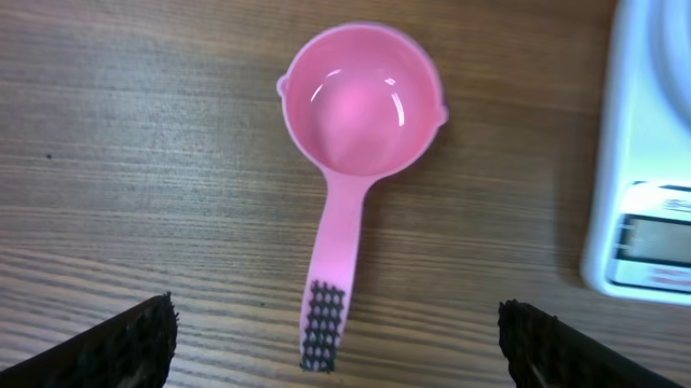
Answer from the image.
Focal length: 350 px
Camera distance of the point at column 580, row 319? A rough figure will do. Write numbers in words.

Twenty centimetres.

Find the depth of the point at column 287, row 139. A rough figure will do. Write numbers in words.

Nineteen centimetres.

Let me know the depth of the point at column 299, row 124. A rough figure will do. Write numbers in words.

Seventeen centimetres.

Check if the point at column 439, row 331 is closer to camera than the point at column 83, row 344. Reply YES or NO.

NO.

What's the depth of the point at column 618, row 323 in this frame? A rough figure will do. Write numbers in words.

Twenty centimetres.

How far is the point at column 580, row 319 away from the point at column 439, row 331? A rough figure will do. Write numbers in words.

Eight centimetres.

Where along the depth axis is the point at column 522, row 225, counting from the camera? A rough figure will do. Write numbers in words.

Twenty centimetres.

